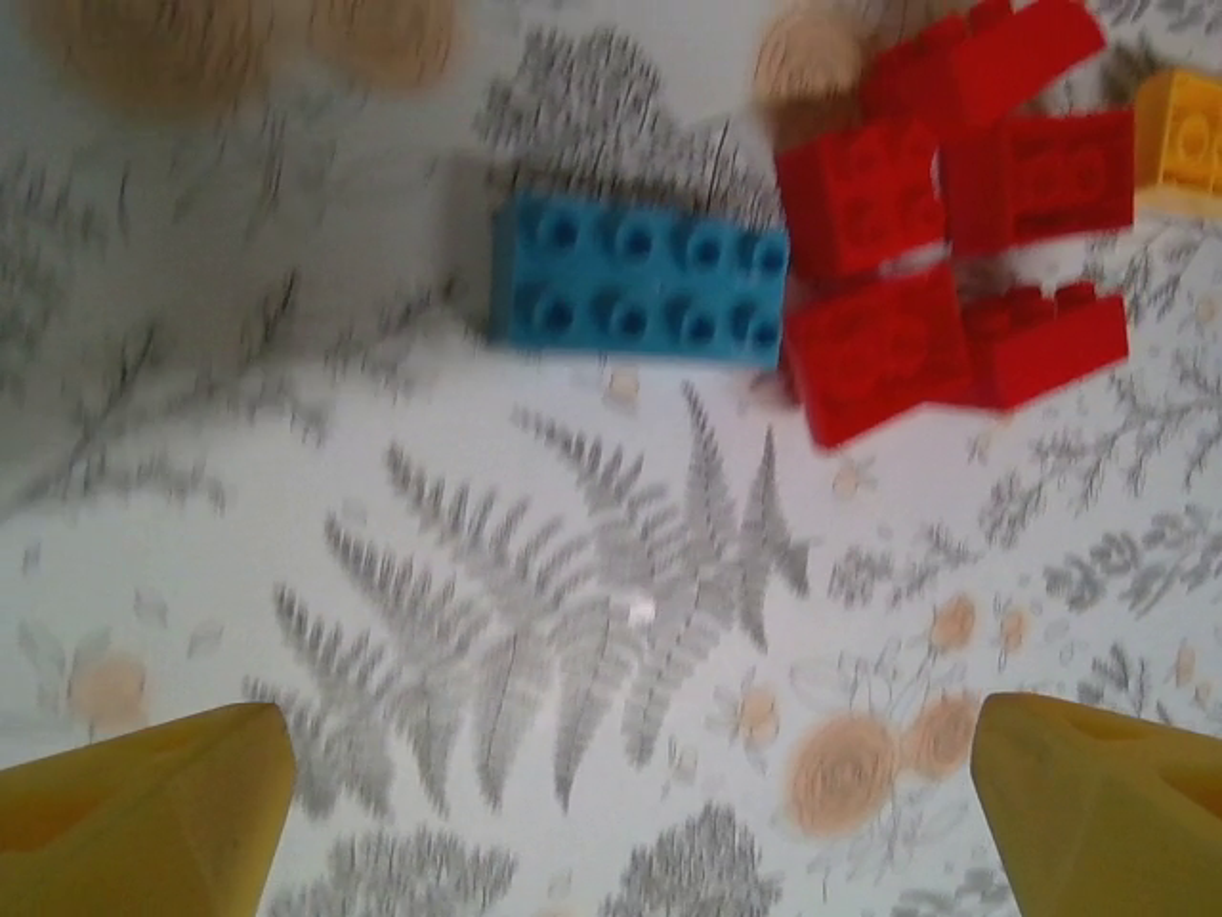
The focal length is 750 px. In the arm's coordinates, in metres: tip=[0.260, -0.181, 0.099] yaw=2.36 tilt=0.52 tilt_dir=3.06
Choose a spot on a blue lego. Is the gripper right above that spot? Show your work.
Blue lego: pixel (640, 281)
Going straight down, the gripper lands at: (480, 568)
Gap right in the picture ≈ 0.033 m
Gap up in the picture ≈ 0.064 m
Picture right, in the arm's axes = (cos(yaw), sin(yaw)) = (cos(2.36), sin(2.36)) = (-0.710, 0.704)
Picture up, in the arm's axes = (-sin(yaw), cos(yaw)) = (-0.704, -0.710)
Move = gap right * picture right + gap up * picture up = 0.033 * (-0.710, 0.704) + 0.064 * (-0.704, -0.710) = (-0.068, -0.022) m
New position = tip + move = (0.260, -0.181) + (-0.068, -0.022) = (0.192, -0.203) m
Length of the move = sqrt((-0.068)^2 + (-0.022)^2) = 0.071 m
Lined up (within 0.02 m)? 0.071 >= 0.02, so no
